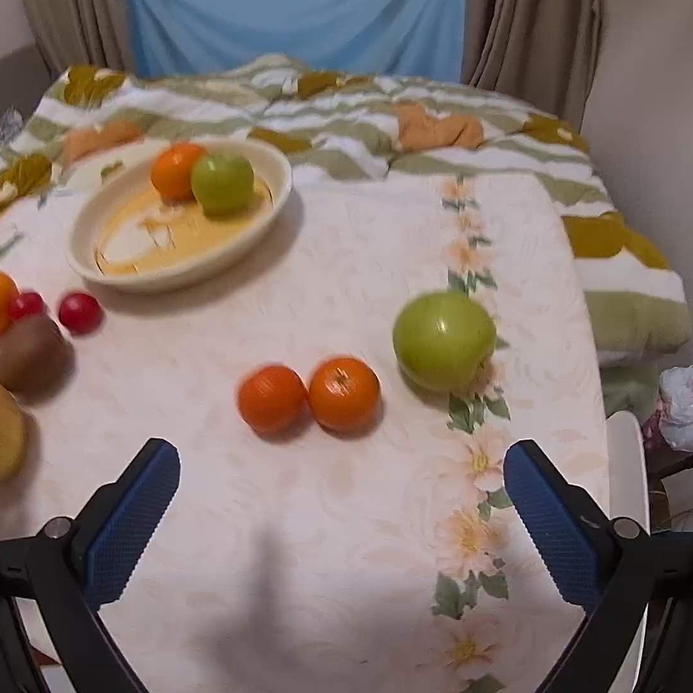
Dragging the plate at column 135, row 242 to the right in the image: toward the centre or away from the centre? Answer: Toward the centre.
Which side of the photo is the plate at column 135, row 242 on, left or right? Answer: Left.
